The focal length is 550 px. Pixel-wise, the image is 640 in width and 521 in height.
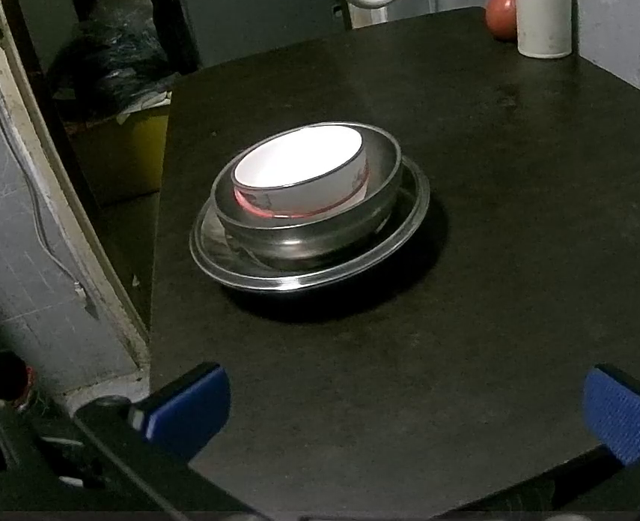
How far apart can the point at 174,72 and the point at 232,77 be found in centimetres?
127.7

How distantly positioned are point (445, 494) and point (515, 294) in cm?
13.4

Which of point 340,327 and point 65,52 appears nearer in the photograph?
point 340,327

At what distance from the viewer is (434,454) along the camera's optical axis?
0.811 feet

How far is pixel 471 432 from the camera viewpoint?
25.0cm

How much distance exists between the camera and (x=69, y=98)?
5.782ft

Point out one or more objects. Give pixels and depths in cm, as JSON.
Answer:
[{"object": "canister", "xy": [544, 10], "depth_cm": 54.0}, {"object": "larger bowl", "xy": [311, 232], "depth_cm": 31.6}, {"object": "small bowl", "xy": [301, 168], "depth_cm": 33.4}, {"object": "plate", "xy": [393, 243], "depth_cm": 32.5}]

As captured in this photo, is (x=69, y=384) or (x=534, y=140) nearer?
(x=534, y=140)

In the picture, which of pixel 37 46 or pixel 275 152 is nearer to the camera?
pixel 275 152

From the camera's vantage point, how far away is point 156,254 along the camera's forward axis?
430mm

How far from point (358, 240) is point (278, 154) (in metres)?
0.082

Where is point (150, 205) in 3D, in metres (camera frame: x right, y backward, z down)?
(-0.639, -2.016, -0.199)

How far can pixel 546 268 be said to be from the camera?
0.324 m

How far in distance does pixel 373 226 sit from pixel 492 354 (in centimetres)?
10.3

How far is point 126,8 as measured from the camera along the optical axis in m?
1.866

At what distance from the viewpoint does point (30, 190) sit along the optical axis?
3.472 feet

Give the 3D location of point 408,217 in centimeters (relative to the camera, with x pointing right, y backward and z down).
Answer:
(5.4, -33.8, -2.6)

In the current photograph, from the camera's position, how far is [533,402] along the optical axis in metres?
0.254
